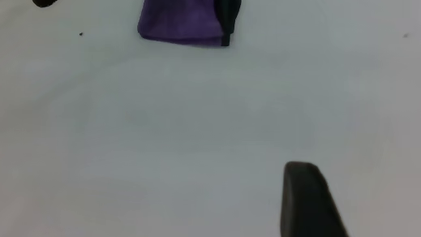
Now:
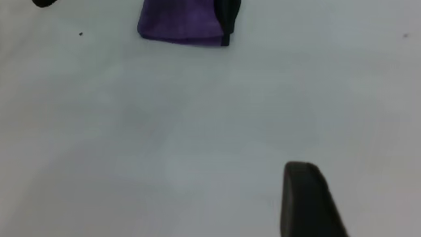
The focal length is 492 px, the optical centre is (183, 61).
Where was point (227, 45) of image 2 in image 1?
[227, 45]
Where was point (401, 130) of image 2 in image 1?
[401, 130]
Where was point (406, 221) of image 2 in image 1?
[407, 222]
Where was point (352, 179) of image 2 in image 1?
[352, 180]
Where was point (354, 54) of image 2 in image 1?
[355, 55]
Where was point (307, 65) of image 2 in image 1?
[307, 65]
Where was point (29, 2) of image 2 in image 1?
[29, 1]
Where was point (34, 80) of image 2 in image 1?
[33, 80]
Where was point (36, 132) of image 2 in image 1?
[36, 132]
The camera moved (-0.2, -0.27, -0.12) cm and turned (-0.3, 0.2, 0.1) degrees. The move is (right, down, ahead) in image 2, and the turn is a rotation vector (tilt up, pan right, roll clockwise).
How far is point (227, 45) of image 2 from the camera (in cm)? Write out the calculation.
Match in image 1: (227, 45)
Lens distortion: small
Corrected for the turn = (227, 45) rotated by (0.3, -0.2, -0.1) degrees = (225, 42)
Disparity in y = 42 - 45 = -3 px, too small to triangulate
Depth by eye ≈ 55.4 cm
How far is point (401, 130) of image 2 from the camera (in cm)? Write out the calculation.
Match in image 1: (401, 130)
Lens distortion: small
Corrected for the turn = (401, 130) rotated by (0.3, -0.2, -0.1) degrees = (399, 127)
Disparity in y = 127 - 130 = -3 px, too small to triangulate
Depth by eye ≈ 49.2 cm
